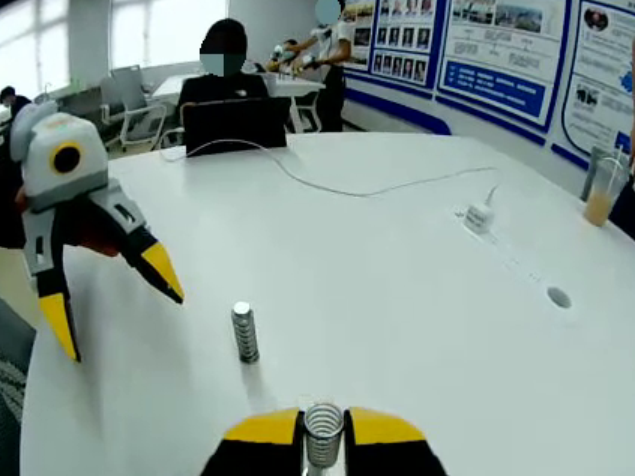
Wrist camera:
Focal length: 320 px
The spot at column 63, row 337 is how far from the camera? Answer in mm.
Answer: 144 mm.
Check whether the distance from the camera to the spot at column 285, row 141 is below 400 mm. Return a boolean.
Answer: False
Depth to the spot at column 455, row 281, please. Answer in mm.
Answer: 335 mm.
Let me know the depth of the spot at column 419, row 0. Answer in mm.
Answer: 2364 mm.
